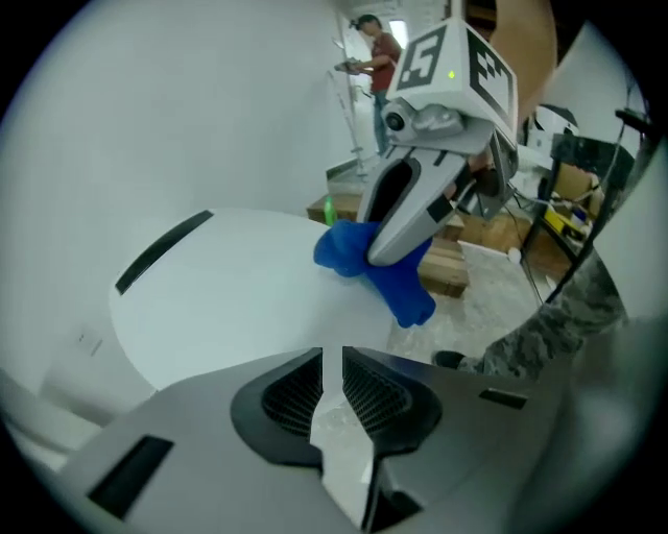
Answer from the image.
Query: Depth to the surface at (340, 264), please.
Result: about 12.8 centimetres
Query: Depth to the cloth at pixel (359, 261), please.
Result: about 12.8 centimetres
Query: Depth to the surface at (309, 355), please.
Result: about 9.2 centimetres
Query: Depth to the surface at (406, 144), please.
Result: about 10.8 centimetres
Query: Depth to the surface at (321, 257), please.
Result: about 13.2 centimetres
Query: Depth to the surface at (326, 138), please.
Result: about 108.1 centimetres
